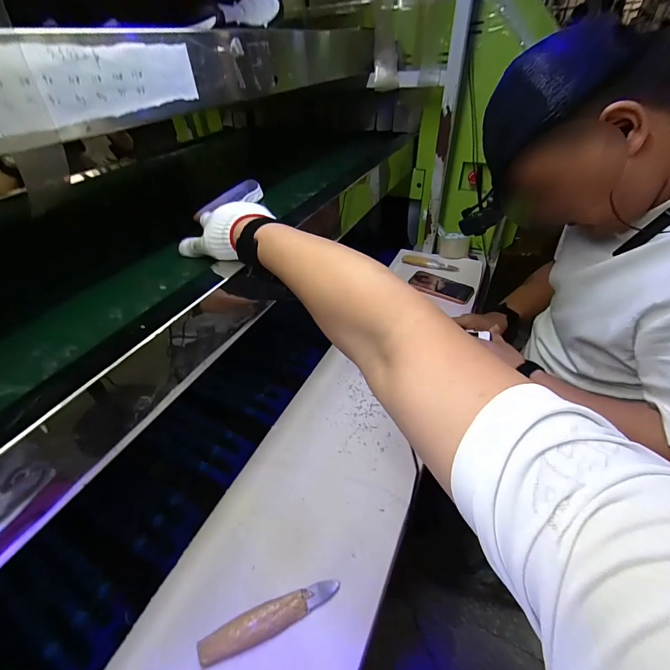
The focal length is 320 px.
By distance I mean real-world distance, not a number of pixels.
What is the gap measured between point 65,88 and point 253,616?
577 mm

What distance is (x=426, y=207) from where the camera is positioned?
97.0 cm

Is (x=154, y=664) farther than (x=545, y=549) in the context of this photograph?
Yes

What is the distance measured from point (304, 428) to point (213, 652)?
11.72 inches

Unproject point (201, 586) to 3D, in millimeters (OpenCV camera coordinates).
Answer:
(-171, 322, 416)

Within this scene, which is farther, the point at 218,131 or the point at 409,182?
the point at 218,131

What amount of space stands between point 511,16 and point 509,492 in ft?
3.383

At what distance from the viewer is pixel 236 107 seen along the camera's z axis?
1.101m

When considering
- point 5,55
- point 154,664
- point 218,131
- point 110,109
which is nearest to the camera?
point 5,55

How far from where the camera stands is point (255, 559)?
0.438m

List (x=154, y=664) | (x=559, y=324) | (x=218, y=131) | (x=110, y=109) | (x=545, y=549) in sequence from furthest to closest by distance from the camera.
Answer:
(x=218, y=131) > (x=559, y=324) > (x=154, y=664) > (x=110, y=109) > (x=545, y=549)

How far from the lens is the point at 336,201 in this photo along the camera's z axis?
41.72 inches

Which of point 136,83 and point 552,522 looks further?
point 136,83

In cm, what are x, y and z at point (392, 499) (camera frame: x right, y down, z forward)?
(8.4, 24.3, 48.0)

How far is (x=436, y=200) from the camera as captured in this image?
0.905 m

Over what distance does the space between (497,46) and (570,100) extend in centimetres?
54.5

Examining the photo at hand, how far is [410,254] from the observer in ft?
3.236

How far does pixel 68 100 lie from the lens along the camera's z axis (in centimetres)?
30.1

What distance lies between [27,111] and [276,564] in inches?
21.94

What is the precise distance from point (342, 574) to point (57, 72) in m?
0.621

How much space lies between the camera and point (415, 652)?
1.741 ft

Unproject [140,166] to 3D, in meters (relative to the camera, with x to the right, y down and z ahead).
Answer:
(-0.636, -0.550, 1.063)

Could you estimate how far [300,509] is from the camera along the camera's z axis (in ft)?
1.588
